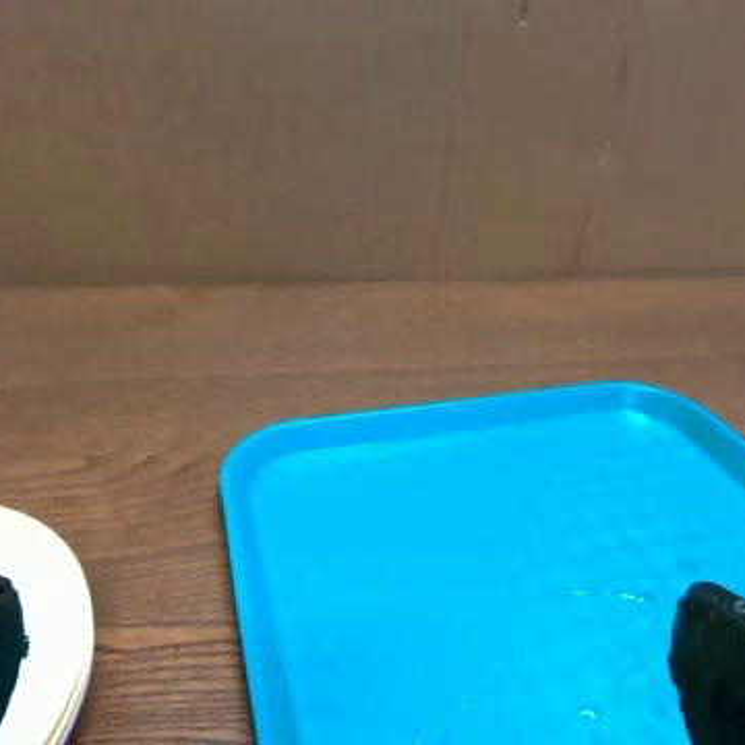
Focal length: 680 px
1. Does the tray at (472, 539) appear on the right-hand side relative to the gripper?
yes
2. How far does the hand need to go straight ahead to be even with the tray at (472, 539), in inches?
About 7.7 inches along the axis.
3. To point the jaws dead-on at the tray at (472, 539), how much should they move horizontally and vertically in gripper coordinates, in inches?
Shift 2.5 inches to the right and 5.9 inches down.
